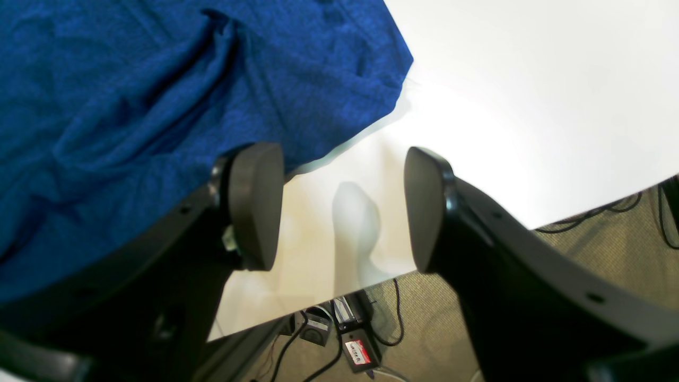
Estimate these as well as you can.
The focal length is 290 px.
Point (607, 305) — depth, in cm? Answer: 4.8 cm
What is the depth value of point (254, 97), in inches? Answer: 6.9 in
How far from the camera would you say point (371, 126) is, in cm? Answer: 16.5 cm
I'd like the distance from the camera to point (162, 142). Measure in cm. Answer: 18.9 cm
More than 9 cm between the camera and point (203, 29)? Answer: yes
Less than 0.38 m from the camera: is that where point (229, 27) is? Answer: yes
